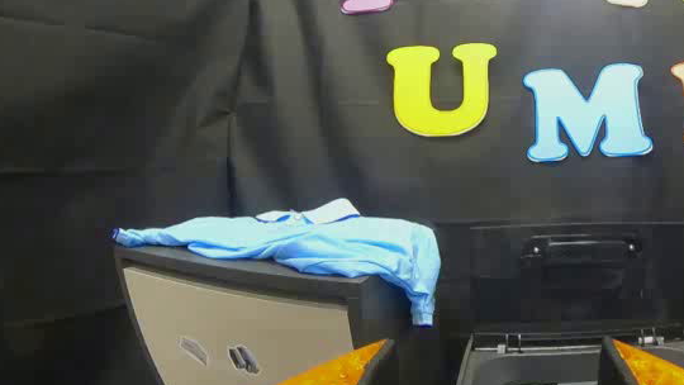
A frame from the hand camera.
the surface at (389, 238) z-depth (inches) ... 19
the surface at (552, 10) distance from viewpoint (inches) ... 39
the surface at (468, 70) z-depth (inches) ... 43
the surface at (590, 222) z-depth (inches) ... 37
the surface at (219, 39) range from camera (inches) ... 45
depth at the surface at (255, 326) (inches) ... 17
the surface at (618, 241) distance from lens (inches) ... 19
